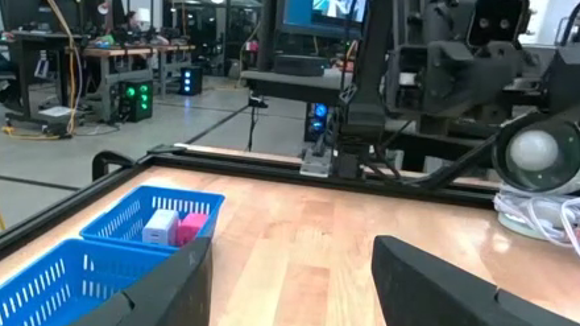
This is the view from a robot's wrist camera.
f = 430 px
From the spot at <121, 250>, how far is the spot at <9, 136>? Use a full sentence. The actual distance between the spot at <121, 250> and the spot at <9, 136> is close to 3.43 m.
Q: distance between the spot at <61, 5> and the spot at <111, 182>? Use a full sentence. The direct distance between the spot at <61, 5> and the spot at <111, 182> works out to 3.44 m.
how much deeper in the frame is the spot at <145, 46> than the spot at <121, 250>
Use a full sentence. The range offset of the spot at <145, 46> beyond the spot at <121, 250> is 3.55 m.
Which sits closer to the camera, the spot at <9, 136> or the spot at <574, 79>, in this frame? Use a full sentence. Weighing the spot at <9, 136> against the spot at <574, 79> for camera distance, the nearer is the spot at <574, 79>.
How far away from the viewer does the spot at <111, 182> sit? Use a full sentence. From the lens, the spot at <111, 182> is about 0.67 m away.
I need to know: is the spot at <0, 153> over 1.7 m from the camera? Yes
Based on this photo, what's the distance between the spot at <145, 46> and the spot at <574, 79>? Use a full sentence. Measured in 3D, the distance from the spot at <145, 46> to the spot at <574, 79> is 4.00 m.
the depth at the spot at <61, 5>? Use a full sentence. The camera is separated from the spot at <61, 5> by 3.40 m.
